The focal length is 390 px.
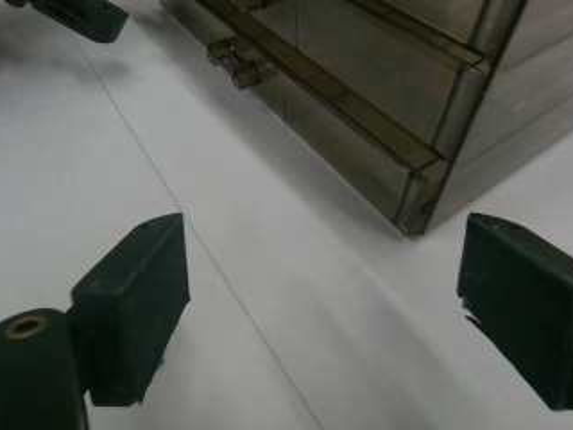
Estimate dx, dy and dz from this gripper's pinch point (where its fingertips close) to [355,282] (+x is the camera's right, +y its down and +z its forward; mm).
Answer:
(15, 17, 24)

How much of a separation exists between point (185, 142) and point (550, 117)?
0.492 ft

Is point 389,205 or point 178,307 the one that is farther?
point 389,205

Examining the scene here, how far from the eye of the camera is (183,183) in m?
0.167

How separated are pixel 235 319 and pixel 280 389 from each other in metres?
0.027

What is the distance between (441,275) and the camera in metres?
0.136

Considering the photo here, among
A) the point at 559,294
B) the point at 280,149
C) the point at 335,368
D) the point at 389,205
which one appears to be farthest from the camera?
the point at 280,149

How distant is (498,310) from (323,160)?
0.341 ft

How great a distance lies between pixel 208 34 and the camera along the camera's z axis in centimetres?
21.6

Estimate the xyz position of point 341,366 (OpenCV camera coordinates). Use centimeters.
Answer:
(1.7, 4.6, 11.9)

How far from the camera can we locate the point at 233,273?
0.140 m

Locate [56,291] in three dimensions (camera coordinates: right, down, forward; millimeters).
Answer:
(-82, 27, 138)

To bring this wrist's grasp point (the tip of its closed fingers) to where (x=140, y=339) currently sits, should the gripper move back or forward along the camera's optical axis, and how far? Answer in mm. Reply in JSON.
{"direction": "back", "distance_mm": 42}

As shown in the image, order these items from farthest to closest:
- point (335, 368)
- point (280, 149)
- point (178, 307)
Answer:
point (280, 149) > point (335, 368) > point (178, 307)

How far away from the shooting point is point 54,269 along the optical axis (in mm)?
143

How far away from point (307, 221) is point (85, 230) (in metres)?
0.088

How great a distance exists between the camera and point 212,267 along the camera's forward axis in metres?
0.141

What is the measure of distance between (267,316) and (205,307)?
0.85 inches

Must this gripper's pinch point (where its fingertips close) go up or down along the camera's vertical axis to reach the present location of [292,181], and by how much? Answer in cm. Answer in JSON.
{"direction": "up", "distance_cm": 2.0}

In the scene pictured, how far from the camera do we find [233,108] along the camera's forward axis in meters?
0.196

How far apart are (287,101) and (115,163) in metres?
0.082

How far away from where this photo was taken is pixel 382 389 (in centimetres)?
11.5

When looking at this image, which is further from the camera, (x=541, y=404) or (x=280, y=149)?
(x=280, y=149)

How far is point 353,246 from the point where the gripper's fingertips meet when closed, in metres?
0.037

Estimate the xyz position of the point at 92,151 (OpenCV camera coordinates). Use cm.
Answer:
(-9.0, -3.0, 18.1)

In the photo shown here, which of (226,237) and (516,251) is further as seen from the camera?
(226,237)

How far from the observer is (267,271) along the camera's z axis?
140 millimetres
